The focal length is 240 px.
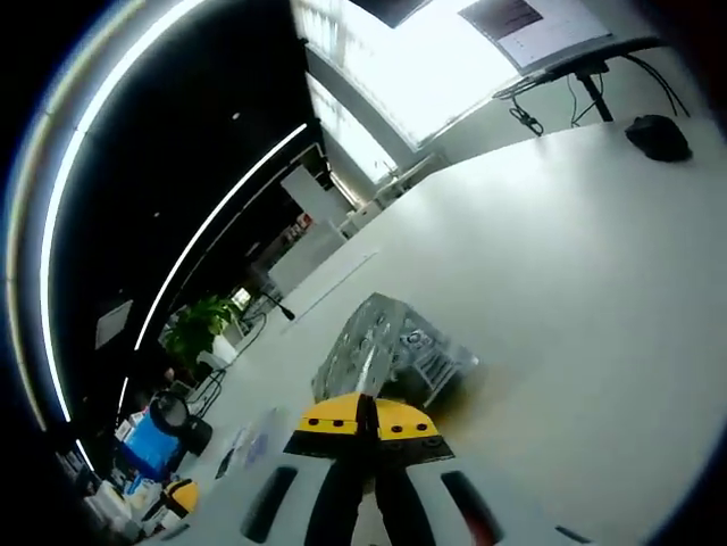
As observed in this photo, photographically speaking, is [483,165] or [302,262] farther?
[302,262]

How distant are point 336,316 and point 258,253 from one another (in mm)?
5049

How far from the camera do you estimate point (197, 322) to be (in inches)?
28.05

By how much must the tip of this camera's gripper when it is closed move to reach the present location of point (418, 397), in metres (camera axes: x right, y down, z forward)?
(0.011, 0.006, -0.013)

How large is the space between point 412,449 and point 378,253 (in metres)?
0.424

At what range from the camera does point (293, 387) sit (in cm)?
25.8

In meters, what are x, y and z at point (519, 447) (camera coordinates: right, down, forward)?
(0.058, 0.068, 0.067)

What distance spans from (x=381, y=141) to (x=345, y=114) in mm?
775

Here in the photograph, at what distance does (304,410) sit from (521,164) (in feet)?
1.456

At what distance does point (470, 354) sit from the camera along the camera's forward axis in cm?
12.4

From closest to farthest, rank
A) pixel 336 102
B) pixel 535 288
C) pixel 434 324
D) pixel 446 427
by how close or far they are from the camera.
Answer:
pixel 446 427
pixel 535 288
pixel 434 324
pixel 336 102

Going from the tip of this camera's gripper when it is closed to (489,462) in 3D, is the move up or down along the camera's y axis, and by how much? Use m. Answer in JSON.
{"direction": "down", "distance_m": 0.021}

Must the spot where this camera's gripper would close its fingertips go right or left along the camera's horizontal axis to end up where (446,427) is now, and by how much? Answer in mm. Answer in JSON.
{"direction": "right", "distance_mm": 24}

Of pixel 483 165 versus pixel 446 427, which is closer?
pixel 446 427

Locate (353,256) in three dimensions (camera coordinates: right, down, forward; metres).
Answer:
(-0.061, -0.064, 0.641)

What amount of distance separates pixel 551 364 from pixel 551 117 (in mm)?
1004

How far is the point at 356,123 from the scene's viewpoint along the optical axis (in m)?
2.488

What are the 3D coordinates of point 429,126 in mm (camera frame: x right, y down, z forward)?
(386, -1115, 1461)

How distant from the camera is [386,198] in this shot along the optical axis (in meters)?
2.392

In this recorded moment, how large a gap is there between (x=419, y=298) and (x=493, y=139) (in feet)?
3.963

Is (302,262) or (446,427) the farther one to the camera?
(302,262)

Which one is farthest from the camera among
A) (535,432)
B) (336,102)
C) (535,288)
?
(336,102)

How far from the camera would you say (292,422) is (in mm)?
195

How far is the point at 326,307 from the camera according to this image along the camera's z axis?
42.8 cm

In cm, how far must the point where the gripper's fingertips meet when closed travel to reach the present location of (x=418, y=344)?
2.3

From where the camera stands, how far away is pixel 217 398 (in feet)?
1.663

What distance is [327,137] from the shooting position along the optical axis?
4031mm
